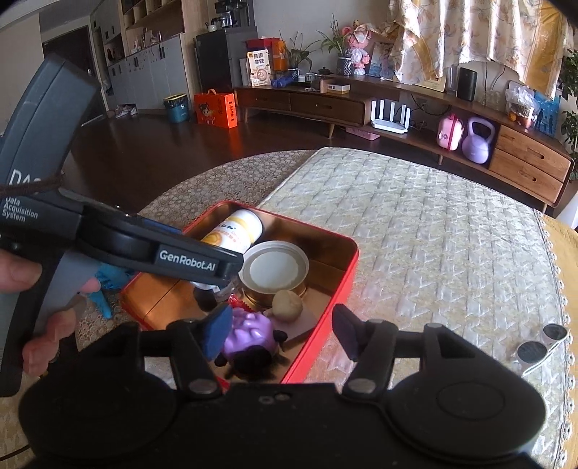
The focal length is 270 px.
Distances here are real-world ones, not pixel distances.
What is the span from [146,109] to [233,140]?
2146 millimetres

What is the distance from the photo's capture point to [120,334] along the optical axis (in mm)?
75

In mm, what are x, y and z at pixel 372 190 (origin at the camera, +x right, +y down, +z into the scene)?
(154, -96, 439)

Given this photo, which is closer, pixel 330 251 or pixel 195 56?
pixel 330 251

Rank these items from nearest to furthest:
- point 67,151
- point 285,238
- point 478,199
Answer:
point 67,151 < point 285,238 < point 478,199

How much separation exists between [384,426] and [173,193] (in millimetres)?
518

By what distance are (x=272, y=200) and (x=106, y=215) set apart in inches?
13.72

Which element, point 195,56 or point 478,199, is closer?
point 478,199

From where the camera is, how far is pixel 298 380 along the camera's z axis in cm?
20.0

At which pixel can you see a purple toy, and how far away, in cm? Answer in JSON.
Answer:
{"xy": [247, 332], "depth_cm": 20.7}

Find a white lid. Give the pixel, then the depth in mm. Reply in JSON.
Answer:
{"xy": [275, 271], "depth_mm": 287}

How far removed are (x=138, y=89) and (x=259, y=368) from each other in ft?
13.151

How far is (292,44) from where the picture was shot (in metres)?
1.746

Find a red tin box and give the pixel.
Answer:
(345, 274)

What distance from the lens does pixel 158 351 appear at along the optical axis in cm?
7.9

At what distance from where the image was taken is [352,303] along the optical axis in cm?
28.1

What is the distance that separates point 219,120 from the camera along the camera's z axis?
211.1cm

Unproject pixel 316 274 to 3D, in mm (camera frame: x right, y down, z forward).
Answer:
(37, 32, 305)

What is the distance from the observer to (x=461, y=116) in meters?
1.194

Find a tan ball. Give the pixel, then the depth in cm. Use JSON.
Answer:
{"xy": [287, 305], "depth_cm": 23.8}

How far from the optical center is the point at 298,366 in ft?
0.601
